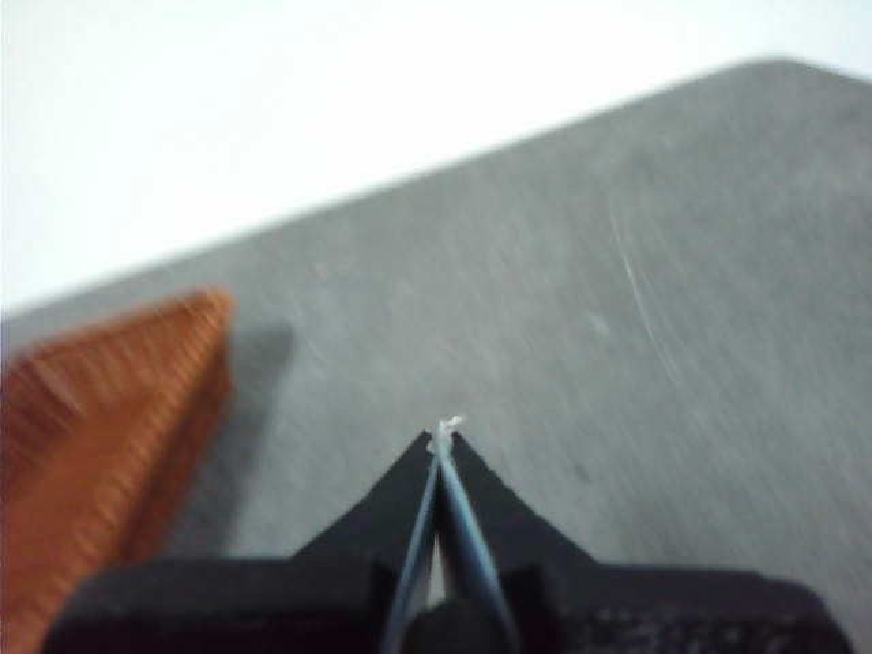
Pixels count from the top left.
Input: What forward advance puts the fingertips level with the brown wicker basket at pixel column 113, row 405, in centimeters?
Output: About 32.3 cm
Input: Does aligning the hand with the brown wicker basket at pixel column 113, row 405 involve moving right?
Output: No
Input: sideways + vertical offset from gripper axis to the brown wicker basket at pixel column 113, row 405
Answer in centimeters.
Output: 26.5 cm left, then 16.6 cm down
